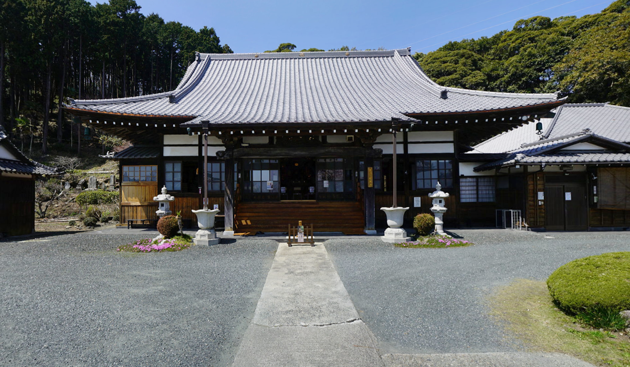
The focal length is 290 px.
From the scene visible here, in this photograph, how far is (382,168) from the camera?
12.0 m

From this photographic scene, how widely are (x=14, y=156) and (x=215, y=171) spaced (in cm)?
797

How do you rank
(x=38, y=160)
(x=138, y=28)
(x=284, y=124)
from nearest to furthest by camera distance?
(x=284, y=124), (x=38, y=160), (x=138, y=28)

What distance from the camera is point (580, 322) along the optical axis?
3.52m

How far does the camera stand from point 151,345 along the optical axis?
3.15 meters

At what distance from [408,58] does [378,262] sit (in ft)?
46.2

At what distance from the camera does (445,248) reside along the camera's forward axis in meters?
8.03

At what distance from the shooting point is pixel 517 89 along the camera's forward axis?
29781 millimetres

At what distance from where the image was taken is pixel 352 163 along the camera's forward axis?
12141mm

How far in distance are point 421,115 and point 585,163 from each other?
596 cm

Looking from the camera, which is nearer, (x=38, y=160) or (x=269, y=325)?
(x=269, y=325)

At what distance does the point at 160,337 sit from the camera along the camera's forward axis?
331 centimetres

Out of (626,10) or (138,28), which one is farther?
(138,28)

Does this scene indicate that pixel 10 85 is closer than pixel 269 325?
No

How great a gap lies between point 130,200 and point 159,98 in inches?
182

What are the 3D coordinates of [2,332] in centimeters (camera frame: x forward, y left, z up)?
(347, 381, -182)

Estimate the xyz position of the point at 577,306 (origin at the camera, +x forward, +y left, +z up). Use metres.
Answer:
(3.53, -3.25, -1.53)

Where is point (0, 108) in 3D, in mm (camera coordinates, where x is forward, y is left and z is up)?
(25219, 27843, 6618)

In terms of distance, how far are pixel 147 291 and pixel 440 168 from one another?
11.0 m

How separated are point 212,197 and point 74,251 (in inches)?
189

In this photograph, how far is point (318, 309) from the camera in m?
4.05

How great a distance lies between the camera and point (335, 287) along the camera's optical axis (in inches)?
196

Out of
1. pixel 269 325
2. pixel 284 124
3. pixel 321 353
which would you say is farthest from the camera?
pixel 284 124
